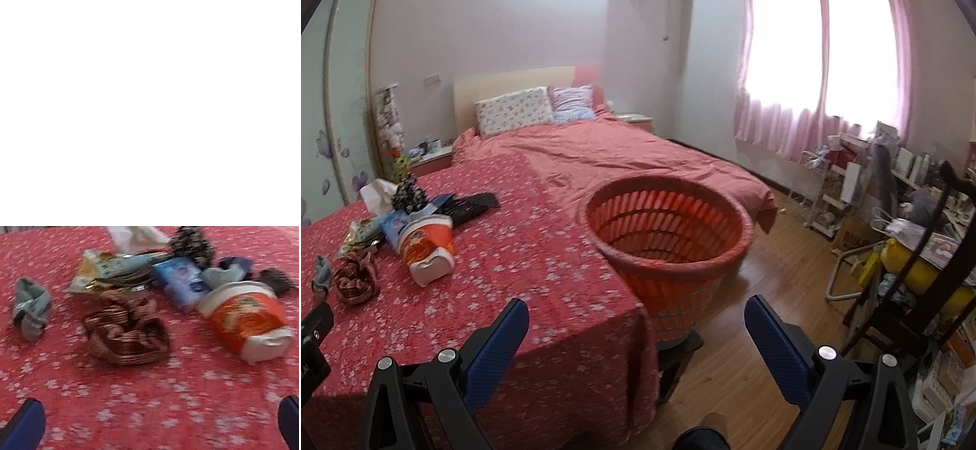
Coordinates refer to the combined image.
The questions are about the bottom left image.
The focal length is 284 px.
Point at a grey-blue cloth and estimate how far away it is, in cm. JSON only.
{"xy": [32, 307], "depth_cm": 29.5}
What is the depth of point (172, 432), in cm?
20.4
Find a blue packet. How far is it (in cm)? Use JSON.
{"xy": [181, 279], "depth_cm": 34.2}
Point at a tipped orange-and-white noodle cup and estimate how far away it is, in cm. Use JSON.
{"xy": [245, 318], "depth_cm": 25.8}
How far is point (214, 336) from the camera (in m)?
0.29
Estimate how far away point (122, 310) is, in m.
0.28
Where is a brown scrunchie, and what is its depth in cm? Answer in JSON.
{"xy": [126, 332], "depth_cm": 26.5}
